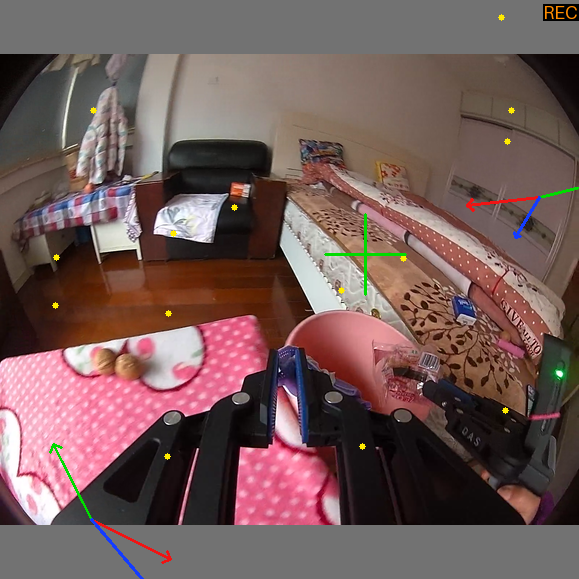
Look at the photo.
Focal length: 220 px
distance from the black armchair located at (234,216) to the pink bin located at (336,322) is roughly 1115 mm
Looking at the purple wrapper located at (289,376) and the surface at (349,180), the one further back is the surface at (349,180).
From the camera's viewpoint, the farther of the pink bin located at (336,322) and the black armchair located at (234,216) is the black armchair.
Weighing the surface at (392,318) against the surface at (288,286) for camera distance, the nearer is the surface at (392,318).
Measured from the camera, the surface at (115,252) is 1341 mm away.
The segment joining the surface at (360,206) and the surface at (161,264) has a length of 1274 mm.
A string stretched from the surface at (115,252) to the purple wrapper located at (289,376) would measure 1877 mm.
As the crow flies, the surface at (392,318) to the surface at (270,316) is 687 mm.
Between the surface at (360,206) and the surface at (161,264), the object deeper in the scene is the surface at (161,264).
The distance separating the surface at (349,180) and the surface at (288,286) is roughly 739 mm.
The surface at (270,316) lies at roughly 1122 mm from the camera.
